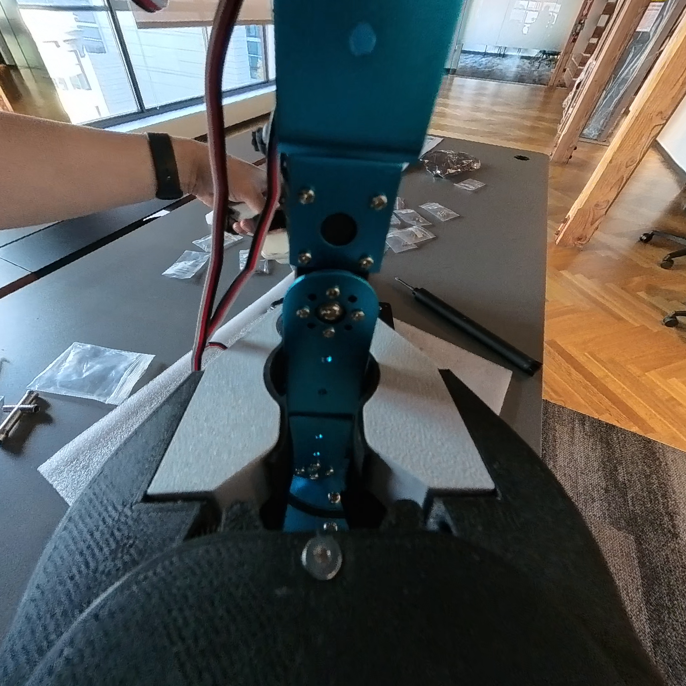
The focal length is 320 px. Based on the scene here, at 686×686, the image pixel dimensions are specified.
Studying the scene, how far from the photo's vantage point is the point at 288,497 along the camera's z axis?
0.497 feet

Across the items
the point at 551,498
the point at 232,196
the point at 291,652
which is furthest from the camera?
the point at 232,196

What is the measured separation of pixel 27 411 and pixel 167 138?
288mm

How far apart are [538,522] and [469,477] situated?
13 millimetres

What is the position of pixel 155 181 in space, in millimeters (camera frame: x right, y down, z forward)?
(-198, -171, 325)

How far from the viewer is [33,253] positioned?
16.46 inches

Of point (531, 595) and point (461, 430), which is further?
point (461, 430)

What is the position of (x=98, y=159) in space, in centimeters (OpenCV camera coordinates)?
(-22.9, -17.2, 28.5)

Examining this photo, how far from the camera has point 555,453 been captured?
1.420m

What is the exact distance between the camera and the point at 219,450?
7.1 cm

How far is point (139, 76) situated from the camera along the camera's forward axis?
319.2 cm

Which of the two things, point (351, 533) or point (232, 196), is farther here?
point (232, 196)

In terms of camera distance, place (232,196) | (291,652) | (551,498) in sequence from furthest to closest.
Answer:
(232,196)
(551,498)
(291,652)

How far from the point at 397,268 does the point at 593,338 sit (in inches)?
79.01

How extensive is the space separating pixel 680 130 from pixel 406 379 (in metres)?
6.704

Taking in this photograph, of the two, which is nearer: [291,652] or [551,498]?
[291,652]

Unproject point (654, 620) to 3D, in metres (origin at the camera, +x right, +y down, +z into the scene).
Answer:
(0.954, 0.848, 1.074)

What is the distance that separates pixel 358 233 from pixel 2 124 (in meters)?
0.356

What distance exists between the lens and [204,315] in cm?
11.3

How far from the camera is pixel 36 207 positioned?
10.67 inches

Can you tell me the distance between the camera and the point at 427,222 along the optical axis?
1.808 feet

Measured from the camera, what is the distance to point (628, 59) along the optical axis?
429.5 centimetres

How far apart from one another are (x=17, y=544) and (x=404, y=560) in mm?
290
